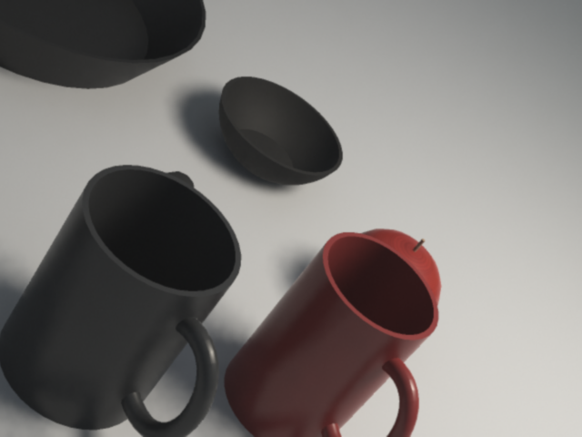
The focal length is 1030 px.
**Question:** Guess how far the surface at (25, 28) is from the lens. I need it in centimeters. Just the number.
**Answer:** 70.0

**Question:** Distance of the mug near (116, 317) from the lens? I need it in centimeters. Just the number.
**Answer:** 45.0

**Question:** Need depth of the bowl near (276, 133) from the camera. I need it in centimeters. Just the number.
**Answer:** 77.2

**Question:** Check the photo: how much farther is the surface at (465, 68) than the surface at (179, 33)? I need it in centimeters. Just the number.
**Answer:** 32.5

